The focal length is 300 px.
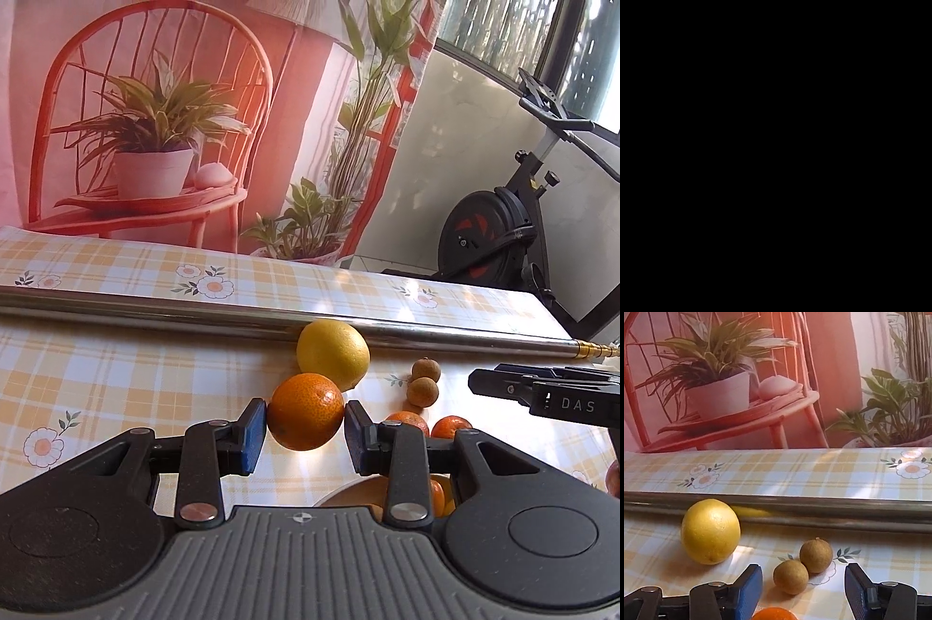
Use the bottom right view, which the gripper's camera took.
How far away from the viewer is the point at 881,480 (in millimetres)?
317

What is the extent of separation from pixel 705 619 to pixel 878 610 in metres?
0.055

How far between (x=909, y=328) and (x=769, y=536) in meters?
0.650

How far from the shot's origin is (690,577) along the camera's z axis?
267mm

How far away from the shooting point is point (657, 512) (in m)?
0.355

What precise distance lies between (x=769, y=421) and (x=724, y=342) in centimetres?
21.0

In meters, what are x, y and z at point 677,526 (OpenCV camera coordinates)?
(-0.119, 0.068, 0.340)

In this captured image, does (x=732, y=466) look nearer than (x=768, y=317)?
Yes

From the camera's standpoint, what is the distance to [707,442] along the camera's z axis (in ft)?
2.282

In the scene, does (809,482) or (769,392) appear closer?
(809,482)

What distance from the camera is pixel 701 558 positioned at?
0.831 ft

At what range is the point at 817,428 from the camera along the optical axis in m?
0.747

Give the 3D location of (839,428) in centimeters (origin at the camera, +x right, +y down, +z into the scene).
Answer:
(15.5, -9.7, 77.0)

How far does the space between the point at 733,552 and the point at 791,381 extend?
49.6 centimetres

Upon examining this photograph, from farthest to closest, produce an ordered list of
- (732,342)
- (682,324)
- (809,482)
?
(732,342) → (682,324) → (809,482)

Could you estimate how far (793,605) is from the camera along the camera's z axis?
0.216 meters

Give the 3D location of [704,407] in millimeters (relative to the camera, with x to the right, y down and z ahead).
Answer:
(-162, -131, 657)

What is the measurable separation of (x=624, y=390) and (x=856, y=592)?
0.652 meters

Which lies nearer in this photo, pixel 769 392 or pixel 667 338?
pixel 667 338

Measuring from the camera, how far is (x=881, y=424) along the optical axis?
0.782 meters

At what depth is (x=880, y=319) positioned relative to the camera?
0.642 m

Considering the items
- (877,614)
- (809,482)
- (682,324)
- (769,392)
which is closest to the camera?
(877,614)

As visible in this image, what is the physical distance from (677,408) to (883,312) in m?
0.526
